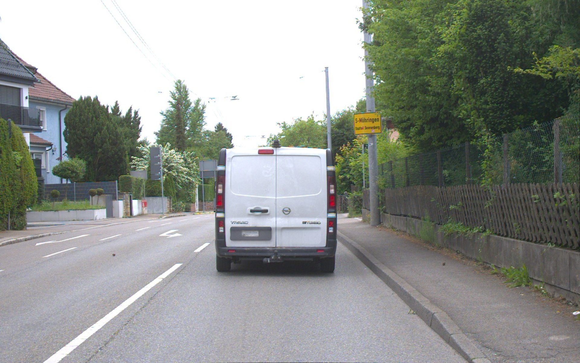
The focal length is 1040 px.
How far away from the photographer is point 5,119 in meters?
33.2

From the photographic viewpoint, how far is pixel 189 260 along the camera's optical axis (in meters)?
18.6

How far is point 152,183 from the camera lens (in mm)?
64304

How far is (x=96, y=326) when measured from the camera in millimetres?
10375

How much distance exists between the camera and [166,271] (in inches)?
652

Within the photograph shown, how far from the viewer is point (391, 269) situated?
50.3 ft

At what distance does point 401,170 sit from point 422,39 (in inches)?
319

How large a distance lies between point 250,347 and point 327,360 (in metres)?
0.92

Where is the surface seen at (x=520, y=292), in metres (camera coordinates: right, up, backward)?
(2.68, -1.31, -11.92)

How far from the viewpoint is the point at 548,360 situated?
8.14 metres

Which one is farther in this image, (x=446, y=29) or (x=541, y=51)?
(x=446, y=29)

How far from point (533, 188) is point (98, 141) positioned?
53701mm

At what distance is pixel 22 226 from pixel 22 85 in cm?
2074

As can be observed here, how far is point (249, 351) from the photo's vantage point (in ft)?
29.4

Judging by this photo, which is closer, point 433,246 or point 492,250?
point 492,250

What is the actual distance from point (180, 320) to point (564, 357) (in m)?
4.14

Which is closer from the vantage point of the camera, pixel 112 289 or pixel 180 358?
pixel 180 358

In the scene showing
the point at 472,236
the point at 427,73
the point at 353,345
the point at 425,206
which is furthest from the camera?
the point at 425,206

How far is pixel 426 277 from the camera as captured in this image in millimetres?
14162

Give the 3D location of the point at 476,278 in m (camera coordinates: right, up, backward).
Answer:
(2.47, -1.32, -13.61)

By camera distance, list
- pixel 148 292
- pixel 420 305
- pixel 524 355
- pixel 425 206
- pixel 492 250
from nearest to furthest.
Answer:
pixel 524 355, pixel 420 305, pixel 148 292, pixel 492 250, pixel 425 206

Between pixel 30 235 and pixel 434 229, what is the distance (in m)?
16.2

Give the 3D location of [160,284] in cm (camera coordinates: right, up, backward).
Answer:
(-178, -147, -1436)
